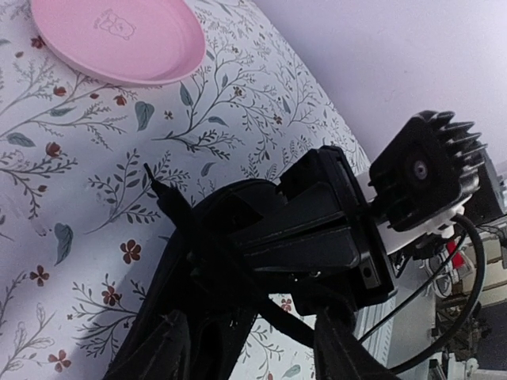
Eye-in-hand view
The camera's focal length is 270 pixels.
Measured from the fingertips, the pink plate seen at (139,43) is 11 in away.
